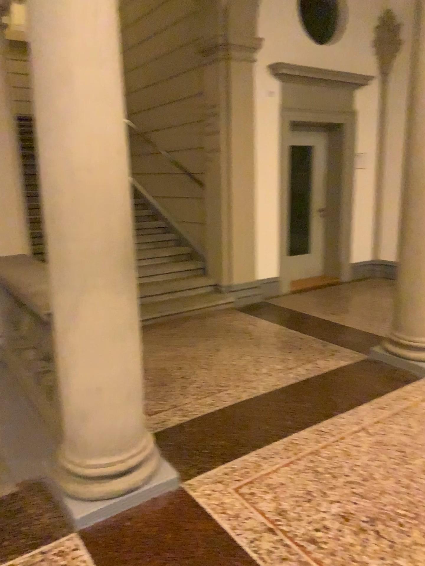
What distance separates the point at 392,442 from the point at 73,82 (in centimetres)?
244

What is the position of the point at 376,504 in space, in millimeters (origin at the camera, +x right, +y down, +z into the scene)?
(755, 1043, 2152)

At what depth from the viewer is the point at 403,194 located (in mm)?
3590

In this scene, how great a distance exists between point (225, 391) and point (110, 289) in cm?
158

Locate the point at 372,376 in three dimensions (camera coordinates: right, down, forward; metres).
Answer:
(1.20, 0.74, 3.52)

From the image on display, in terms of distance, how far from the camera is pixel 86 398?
2109mm

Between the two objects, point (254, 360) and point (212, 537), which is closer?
point (212, 537)

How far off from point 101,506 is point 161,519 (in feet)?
0.91

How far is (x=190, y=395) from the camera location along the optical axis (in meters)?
3.29

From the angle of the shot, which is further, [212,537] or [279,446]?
[279,446]

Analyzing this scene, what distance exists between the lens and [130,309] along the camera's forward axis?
2172 mm

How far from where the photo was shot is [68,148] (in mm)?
1885

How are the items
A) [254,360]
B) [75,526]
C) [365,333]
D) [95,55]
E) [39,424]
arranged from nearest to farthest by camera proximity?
1. [95,55]
2. [75,526]
3. [39,424]
4. [254,360]
5. [365,333]

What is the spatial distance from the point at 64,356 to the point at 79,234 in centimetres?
54

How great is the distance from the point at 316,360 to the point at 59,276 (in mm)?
2503

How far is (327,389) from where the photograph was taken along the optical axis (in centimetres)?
333

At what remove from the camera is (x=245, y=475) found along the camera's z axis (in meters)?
2.37

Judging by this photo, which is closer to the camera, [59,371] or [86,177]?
[86,177]

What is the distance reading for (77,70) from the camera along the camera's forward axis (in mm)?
1850

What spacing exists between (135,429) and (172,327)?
8.41 feet

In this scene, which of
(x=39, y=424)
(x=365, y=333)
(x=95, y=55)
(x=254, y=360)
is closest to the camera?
(x=95, y=55)

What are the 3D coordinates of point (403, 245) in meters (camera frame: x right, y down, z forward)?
(1.48, -0.24, 3.64)

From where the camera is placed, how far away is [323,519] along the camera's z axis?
2062 mm
